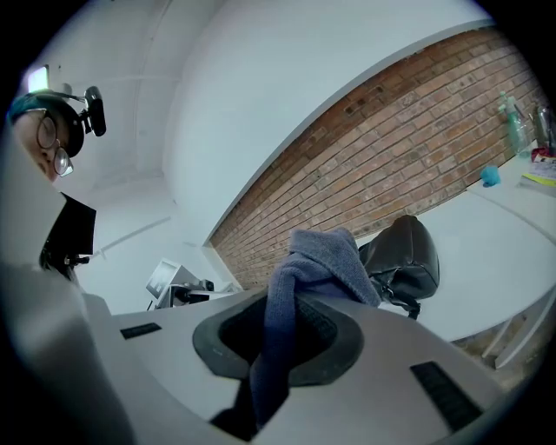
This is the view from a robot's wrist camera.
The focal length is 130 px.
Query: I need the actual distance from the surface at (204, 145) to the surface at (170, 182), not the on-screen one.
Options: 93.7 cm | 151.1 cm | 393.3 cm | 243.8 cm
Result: 151.1 cm
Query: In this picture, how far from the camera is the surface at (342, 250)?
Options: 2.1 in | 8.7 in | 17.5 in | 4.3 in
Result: 4.3 in
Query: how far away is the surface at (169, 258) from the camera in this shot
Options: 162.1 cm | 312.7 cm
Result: 162.1 cm
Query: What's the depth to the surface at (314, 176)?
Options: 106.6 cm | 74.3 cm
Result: 74.3 cm
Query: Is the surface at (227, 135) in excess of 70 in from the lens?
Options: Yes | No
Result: No
